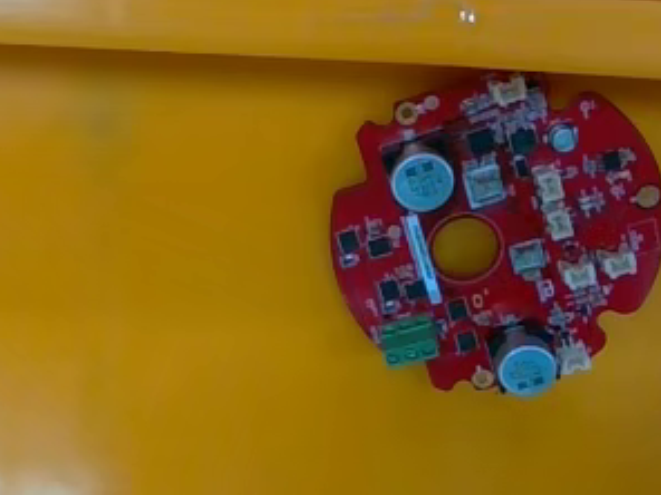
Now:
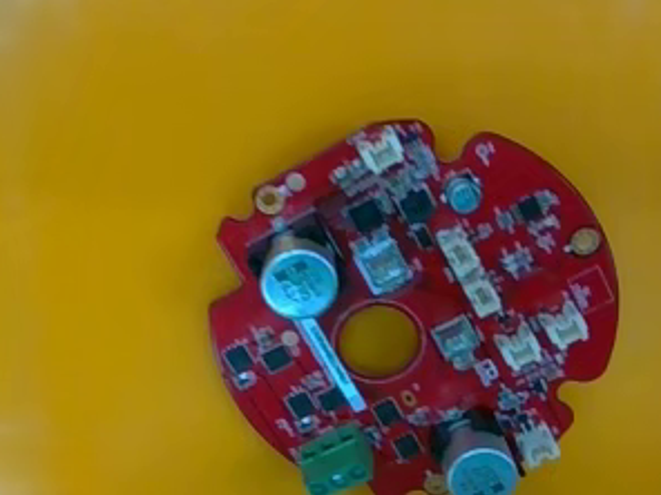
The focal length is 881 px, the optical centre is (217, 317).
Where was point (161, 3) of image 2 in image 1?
[228, 180]
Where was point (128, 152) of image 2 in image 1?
[197, 282]
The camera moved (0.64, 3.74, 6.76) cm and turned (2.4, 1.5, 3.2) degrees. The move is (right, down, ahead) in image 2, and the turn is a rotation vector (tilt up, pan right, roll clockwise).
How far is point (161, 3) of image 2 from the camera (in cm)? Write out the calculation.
Match in image 1: (228, 180)
Lens distortion: small
Without the rotation = (228, 180) rotated by (-2.4, -1.5, -3.2) degrees = (198, 218)
Shift in y = 218 − 3 = 215 px
Pixels from centre = 218 − 317 = -99 px
Depth = (focal length × move down − pixels from centre × move ahead) / shift = (881 × 3.74 − (-99) × 6.76) / 215 = (3294.94 − (-669.24)) / 215 = 3964.18 / 215 = 18.4 cm
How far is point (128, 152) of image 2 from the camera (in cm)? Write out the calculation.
Match in image 1: (197, 282)
Lens distortion: small
Without the rotation = (197, 282) rotated by (-2.4, -1.5, -3.2) degrees = (173, 321)
Shift in y = 321 − 152 = 169 px
Pixels from centre = 321 − 317 = 4 px
Depth = (focal length × move down − pixels from centre × move ahead) / shift = (881 × 3.74 − 4 × 6.76) / 169 = (3294.94 − 27.04) / 169 = 3267.9 / 169 = 19.3 cm
